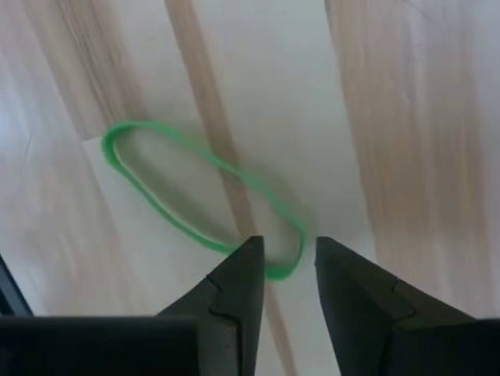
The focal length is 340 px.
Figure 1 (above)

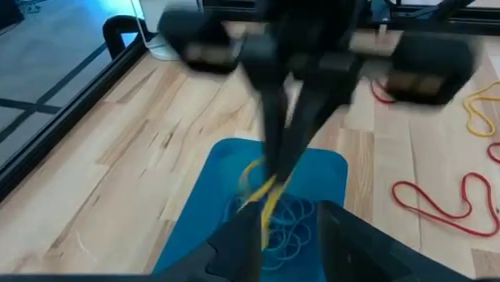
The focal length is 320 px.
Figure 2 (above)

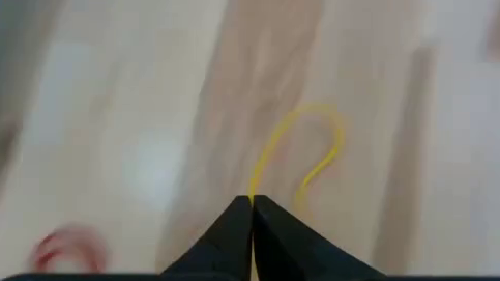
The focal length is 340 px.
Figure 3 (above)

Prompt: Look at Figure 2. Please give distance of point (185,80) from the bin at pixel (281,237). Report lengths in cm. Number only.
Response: 32.3

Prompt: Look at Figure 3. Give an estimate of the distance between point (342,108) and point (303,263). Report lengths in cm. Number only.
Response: 10.3

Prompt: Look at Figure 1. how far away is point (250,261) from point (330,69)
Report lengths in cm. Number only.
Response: 6.0

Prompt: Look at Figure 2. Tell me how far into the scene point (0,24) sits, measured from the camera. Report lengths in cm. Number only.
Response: 301.4

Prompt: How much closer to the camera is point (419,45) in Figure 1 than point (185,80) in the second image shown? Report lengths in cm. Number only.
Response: 43.4

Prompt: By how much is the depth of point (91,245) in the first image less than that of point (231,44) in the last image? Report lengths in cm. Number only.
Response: 3.2

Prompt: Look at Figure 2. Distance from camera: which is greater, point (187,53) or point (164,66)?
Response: point (164,66)

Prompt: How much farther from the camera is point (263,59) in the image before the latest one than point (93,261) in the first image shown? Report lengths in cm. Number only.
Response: 5.8

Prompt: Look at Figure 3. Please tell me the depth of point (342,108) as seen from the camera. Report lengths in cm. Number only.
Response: 15.5

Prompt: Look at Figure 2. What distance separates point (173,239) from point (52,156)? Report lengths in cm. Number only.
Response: 26.2

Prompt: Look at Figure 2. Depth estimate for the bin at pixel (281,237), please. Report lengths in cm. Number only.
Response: 30.1

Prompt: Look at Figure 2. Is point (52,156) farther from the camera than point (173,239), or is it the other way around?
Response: point (52,156)

